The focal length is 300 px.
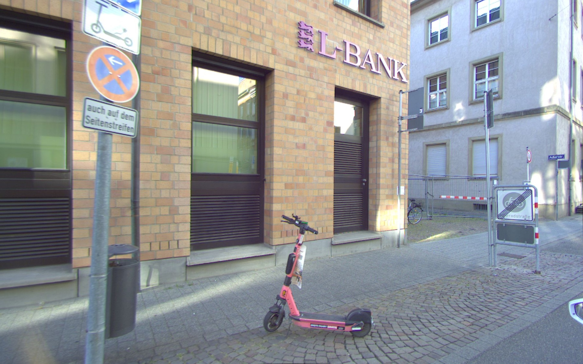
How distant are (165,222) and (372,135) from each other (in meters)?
5.12

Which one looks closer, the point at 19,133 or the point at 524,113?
the point at 19,133

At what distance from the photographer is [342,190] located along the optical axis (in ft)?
23.2

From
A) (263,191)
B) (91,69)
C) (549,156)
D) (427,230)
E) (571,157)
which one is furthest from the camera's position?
(571,157)

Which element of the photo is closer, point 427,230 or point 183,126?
point 183,126

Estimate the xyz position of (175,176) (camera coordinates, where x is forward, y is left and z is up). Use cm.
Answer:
(457, 181, 12)

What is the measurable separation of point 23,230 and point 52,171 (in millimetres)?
812

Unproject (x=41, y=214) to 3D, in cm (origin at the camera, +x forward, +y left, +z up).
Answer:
(403, 340, -40)

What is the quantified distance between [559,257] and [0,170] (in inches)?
405

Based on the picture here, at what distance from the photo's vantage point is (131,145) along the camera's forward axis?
4.01 metres

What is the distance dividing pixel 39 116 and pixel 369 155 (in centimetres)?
635

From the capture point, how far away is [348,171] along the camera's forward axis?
729 centimetres

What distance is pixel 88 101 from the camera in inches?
86.5

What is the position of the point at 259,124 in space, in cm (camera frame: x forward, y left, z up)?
(573, 66, 110)

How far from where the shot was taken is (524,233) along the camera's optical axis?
9773mm

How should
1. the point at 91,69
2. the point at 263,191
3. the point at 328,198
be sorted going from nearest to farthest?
the point at 91,69, the point at 263,191, the point at 328,198

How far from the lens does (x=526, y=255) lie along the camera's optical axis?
709 cm

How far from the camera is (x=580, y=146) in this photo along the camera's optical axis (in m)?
19.0

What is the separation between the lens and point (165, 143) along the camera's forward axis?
4465 millimetres

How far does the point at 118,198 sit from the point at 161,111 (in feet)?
4.46

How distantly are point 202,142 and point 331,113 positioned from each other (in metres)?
2.71

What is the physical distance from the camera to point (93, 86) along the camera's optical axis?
2.25 meters
